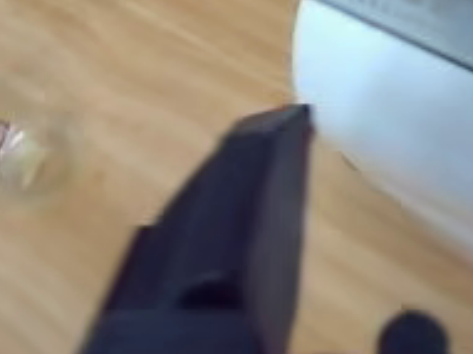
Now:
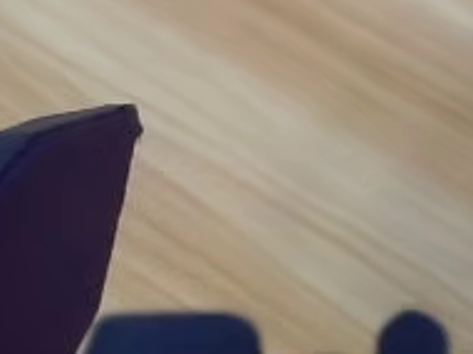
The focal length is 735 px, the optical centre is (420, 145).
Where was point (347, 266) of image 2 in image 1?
out of view
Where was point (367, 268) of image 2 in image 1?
out of view
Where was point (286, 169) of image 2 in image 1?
out of view
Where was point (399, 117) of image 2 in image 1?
out of view
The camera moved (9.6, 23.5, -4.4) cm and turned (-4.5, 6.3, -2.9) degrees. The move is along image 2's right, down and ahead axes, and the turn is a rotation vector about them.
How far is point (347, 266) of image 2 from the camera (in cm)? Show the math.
Match in image 1: out of view, so can't triangulate
Depth ≈ 35.5 cm
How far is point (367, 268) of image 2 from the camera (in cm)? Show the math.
Match in image 1: out of view, so can't triangulate
Depth ≈ 35.4 cm
